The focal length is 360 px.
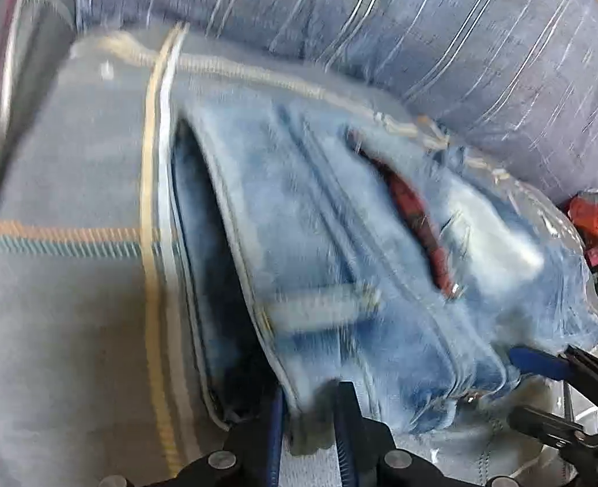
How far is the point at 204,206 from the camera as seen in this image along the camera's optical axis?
183 mm

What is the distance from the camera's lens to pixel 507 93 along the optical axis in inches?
19.07

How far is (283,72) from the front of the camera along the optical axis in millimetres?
349

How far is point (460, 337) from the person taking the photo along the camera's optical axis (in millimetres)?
184

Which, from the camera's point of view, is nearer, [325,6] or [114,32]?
[114,32]

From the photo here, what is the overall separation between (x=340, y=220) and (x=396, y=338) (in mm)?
60

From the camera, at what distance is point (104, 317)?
0.468ft

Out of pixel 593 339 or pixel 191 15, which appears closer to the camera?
pixel 191 15

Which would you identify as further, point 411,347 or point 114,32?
point 114,32

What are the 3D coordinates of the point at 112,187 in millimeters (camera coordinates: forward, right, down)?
(183, -106, -35)

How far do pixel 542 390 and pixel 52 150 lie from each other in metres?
0.46

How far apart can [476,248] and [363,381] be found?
0.20 metres

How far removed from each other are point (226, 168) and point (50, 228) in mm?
98

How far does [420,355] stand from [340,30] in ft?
1.23

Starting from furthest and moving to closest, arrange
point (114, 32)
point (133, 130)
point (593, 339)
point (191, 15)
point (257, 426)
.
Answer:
point (593, 339)
point (191, 15)
point (114, 32)
point (133, 130)
point (257, 426)

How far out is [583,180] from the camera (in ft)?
2.38

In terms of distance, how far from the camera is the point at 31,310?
124mm

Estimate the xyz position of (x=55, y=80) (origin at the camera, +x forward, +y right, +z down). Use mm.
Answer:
(195, -175, -128)

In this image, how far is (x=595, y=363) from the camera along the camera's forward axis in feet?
0.71

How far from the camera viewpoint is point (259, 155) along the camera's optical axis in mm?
160

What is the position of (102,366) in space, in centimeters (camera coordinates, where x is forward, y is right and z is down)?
(13.1, -8.7, 5.0)

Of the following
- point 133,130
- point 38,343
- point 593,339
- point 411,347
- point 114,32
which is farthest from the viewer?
point 593,339

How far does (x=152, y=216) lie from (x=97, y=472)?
0.13 m
